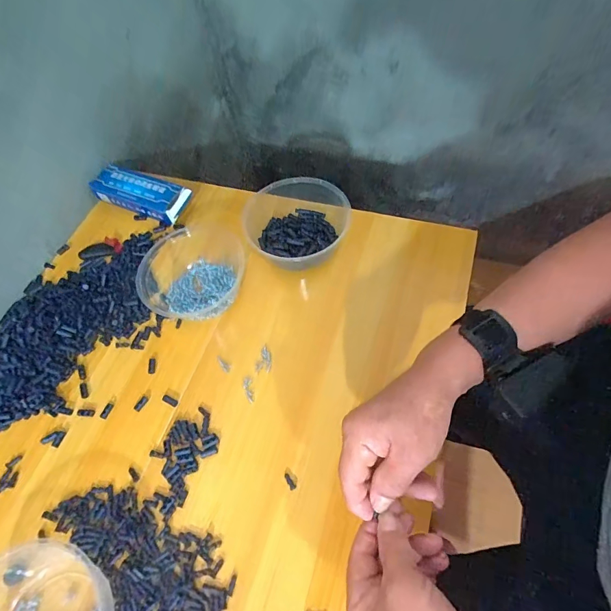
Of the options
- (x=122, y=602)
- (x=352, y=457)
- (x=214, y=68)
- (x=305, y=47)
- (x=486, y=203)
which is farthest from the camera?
(x=486, y=203)

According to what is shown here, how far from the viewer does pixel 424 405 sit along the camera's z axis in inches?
11.94

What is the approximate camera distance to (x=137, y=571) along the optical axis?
38.0cm

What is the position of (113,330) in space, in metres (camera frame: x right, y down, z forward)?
(-0.249, 0.032, 0.511)

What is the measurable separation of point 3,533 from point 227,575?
0.240m

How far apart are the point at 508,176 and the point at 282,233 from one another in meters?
0.702

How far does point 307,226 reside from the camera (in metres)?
0.553

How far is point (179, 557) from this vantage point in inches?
15.13

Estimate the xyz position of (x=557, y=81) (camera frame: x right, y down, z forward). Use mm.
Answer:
(452, -402, 706)

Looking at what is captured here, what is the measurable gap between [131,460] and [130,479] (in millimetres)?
20

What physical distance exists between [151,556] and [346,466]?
0.760 feet

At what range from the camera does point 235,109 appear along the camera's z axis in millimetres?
897

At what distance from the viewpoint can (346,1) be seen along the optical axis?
59.5cm

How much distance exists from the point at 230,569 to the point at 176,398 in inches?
7.28

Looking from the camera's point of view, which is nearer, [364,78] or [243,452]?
[243,452]

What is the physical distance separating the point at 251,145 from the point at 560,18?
2.054ft

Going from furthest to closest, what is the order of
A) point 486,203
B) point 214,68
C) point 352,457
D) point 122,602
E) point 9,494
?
point 486,203 → point 214,68 → point 9,494 → point 122,602 → point 352,457

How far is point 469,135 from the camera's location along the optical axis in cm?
86.8

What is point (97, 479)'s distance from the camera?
1.401 ft

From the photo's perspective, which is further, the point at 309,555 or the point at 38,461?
the point at 38,461

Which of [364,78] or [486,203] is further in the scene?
[486,203]

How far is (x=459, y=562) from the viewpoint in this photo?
432mm

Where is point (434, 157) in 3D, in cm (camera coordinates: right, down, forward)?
(30.7, -35.1, 93.9)
